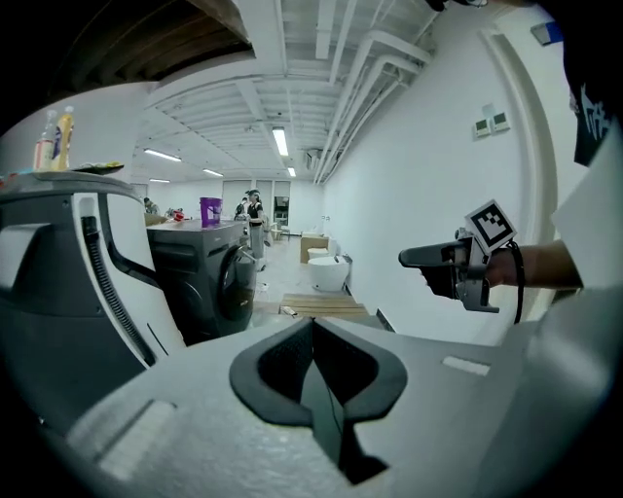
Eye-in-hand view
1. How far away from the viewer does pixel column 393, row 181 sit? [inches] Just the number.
49.0
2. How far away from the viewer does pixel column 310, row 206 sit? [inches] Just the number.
190.7
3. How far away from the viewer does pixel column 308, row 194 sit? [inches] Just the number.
188.0
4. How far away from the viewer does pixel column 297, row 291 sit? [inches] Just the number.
88.6
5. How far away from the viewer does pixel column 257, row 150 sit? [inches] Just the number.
133.6
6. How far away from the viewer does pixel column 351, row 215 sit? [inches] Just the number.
93.4
